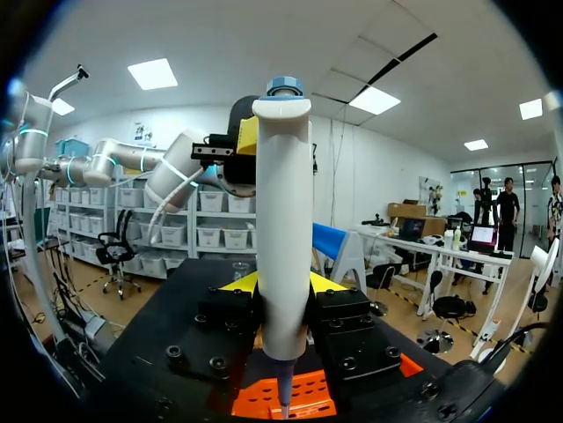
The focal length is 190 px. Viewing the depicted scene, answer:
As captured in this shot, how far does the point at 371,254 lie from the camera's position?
294.3 centimetres

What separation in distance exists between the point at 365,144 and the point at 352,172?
683 mm

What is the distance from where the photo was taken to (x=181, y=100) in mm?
2239

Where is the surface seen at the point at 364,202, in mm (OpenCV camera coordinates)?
(1417, -62, 3106)

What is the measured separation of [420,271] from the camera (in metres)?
2.463

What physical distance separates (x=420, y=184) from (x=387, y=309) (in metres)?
3.298

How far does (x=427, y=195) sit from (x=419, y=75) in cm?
325.9

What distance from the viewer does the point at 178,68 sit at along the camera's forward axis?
58.98 inches

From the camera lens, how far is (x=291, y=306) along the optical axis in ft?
0.287

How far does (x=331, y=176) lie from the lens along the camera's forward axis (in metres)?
2.942

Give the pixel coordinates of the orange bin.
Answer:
(308, 397)

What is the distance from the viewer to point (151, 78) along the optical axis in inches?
58.66

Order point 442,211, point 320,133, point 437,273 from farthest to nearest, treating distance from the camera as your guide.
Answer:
1. point 442,211
2. point 320,133
3. point 437,273

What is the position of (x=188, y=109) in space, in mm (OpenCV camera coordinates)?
(-1540, -1530, 2392)

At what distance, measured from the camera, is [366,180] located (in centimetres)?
312.2

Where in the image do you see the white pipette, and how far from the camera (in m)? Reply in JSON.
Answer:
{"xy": [283, 221], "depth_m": 0.081}

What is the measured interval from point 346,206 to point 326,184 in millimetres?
508

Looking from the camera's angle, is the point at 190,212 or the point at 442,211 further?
the point at 442,211

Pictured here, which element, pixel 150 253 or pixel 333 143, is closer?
pixel 150 253
